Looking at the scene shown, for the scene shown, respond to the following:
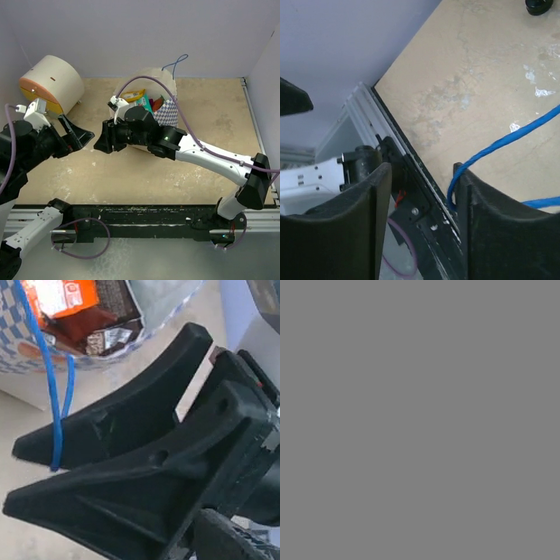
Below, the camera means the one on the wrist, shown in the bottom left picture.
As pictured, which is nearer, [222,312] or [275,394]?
[275,394]

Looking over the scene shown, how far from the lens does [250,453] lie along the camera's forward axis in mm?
181

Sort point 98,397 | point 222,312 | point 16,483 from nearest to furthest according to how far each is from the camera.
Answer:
point 16,483, point 98,397, point 222,312

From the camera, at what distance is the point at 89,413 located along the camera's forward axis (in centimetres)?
23.6

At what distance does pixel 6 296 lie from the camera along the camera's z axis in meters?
0.328

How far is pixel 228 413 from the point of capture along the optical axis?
17.5 centimetres

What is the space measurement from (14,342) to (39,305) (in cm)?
5.7

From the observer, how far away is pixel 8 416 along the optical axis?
53.1 cm

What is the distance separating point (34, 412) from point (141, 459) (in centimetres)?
39.6

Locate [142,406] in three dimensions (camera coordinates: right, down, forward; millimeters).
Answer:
(1, -7, 238)

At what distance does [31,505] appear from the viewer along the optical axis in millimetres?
197

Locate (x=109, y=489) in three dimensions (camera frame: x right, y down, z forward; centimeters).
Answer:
(-1.4, 3.2, 19.6)

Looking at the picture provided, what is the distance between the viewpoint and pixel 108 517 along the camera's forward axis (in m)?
0.204

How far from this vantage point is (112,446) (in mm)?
247

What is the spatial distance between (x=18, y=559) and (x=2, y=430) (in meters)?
0.159

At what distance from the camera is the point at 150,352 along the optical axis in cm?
75.4

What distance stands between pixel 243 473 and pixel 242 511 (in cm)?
3.9

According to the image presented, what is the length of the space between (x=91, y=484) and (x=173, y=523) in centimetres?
4.3

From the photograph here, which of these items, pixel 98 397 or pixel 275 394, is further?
pixel 98 397

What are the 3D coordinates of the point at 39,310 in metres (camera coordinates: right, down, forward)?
(-0.094, -0.101, 0.402)

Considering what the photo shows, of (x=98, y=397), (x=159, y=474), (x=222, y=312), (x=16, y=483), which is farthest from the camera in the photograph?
(x=222, y=312)
